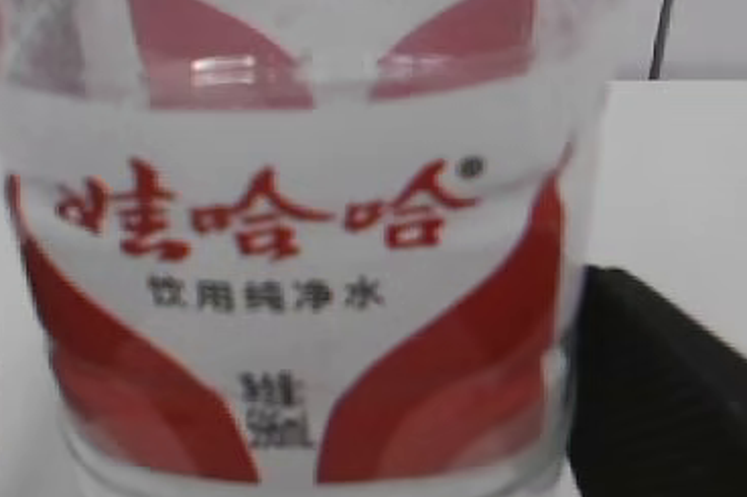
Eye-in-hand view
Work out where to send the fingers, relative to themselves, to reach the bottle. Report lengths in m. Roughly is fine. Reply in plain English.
That's 0.00 meters to the left, 0.03 meters up and 0.03 meters back.
